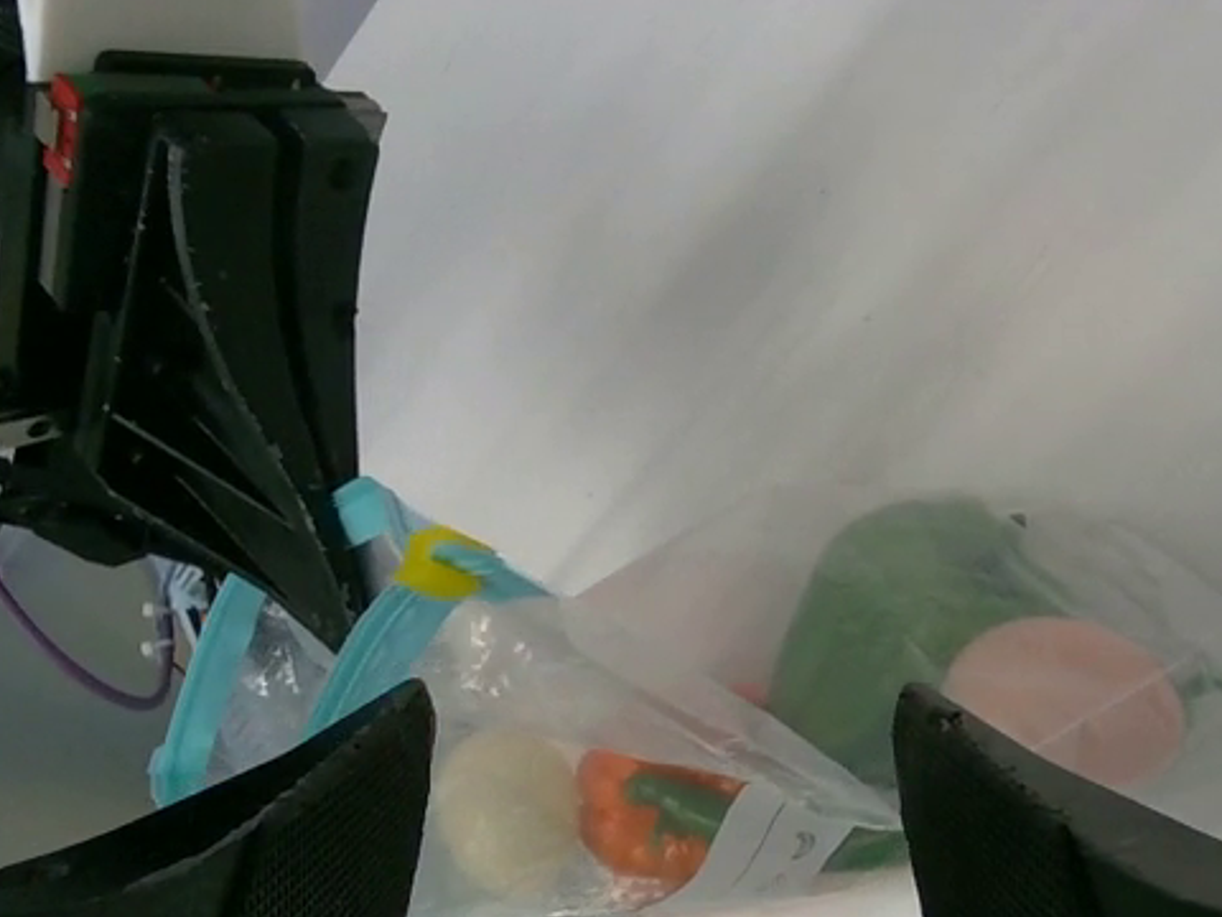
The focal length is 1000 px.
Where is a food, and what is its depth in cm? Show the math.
Location: (1070, 689)
Opposite edges: (978, 638), (1176, 748)
Size in the image = √((1176 - 978)² + (748 - 638)²) = 227 px
Physical size ≈ 6.5 cm
Distance from the camera = focal length × physical size / size in the image = 1000 × 6.5 / 227 = 28.6 cm
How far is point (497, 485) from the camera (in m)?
0.498
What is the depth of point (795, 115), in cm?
44.0
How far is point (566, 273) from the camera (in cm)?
50.5
